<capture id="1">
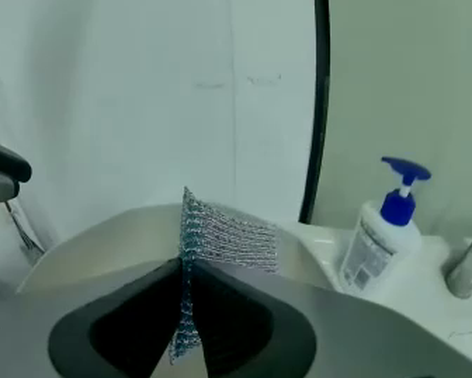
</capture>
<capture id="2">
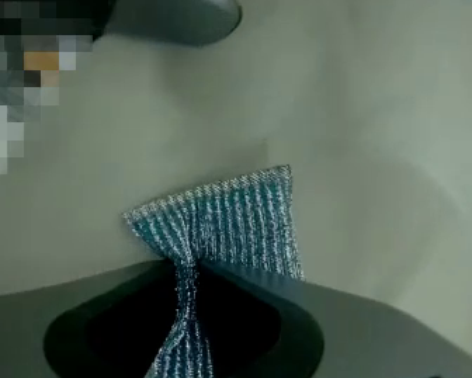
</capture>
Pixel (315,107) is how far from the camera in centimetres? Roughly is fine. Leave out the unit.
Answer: 12
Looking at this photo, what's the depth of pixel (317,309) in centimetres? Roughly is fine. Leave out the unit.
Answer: 6
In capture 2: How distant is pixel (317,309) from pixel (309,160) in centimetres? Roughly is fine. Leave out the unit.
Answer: 8
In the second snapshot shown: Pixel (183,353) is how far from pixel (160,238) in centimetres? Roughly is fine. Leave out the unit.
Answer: 7
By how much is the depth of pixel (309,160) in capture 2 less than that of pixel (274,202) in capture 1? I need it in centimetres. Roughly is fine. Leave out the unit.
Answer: 18
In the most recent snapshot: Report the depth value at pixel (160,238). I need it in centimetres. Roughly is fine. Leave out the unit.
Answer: 11
